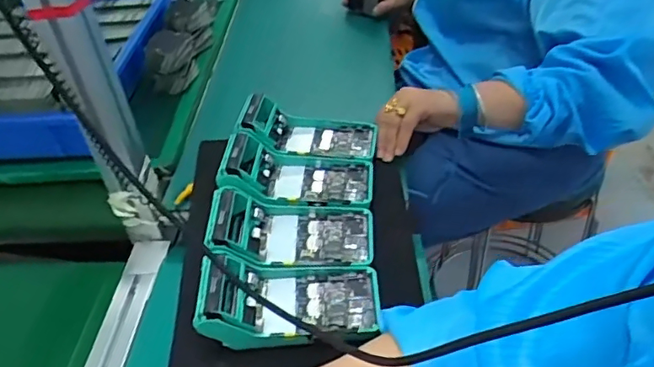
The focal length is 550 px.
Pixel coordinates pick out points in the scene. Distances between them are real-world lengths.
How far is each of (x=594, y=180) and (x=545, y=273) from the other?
0.586 metres

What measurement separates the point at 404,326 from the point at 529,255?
96.4cm

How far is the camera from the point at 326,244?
1.907 feet

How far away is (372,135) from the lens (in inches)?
26.84

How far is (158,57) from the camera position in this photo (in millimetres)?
780

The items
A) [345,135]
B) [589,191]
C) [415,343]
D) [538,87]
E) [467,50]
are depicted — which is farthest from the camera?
[589,191]

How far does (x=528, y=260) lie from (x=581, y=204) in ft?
1.308

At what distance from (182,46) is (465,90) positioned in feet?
1.348

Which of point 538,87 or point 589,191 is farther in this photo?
point 589,191

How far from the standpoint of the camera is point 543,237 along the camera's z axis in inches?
49.88

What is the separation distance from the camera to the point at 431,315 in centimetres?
43.1

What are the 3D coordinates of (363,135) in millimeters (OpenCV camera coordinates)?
(45, -59, 683)

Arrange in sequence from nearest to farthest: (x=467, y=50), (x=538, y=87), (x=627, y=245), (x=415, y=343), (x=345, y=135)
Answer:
(x=627, y=245) → (x=415, y=343) → (x=538, y=87) → (x=345, y=135) → (x=467, y=50)

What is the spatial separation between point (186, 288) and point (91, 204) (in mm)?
200

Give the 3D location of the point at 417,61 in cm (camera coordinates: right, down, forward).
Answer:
(15.2, -20.4, 92.9)

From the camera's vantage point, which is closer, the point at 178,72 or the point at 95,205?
the point at 95,205

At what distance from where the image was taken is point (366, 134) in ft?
2.240

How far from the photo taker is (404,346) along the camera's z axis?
42.0 cm

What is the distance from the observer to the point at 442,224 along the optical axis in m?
0.891

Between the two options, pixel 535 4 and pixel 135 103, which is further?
pixel 135 103

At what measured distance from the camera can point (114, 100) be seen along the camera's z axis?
1.851 feet

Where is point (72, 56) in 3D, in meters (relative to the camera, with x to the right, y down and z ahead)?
(-0.235, -0.117, 0.512)

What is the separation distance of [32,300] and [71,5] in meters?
0.704
